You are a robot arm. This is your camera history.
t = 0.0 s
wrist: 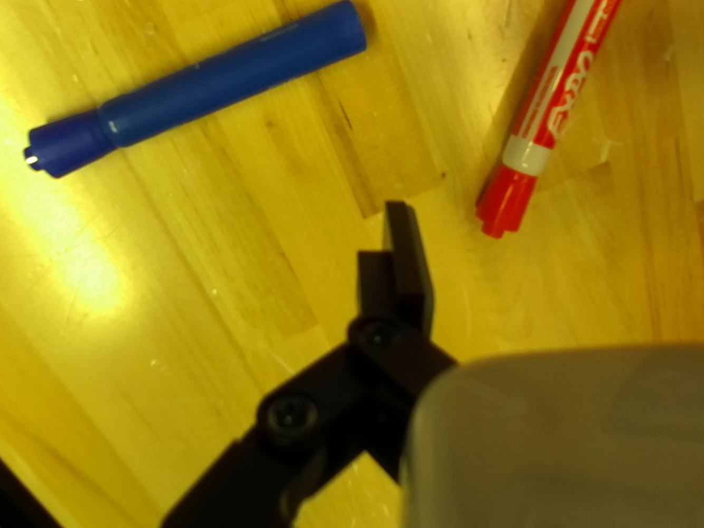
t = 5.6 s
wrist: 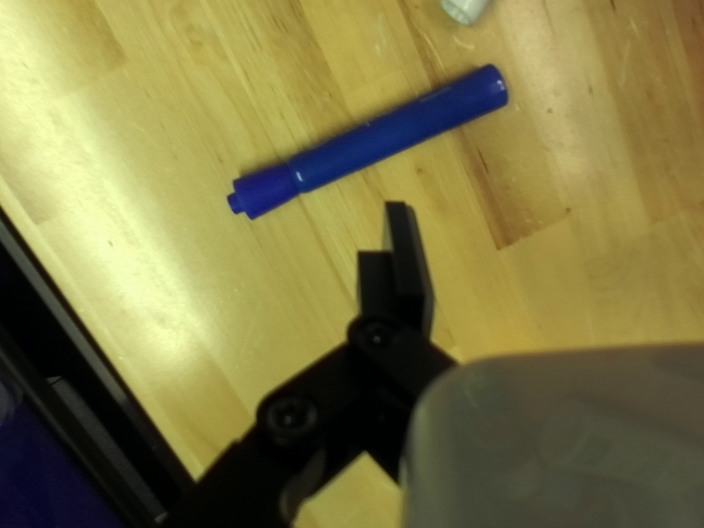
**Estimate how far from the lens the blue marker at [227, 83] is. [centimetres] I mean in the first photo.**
Approximately 18 cm

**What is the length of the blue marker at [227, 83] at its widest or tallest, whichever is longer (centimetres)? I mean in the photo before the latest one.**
Approximately 12 cm

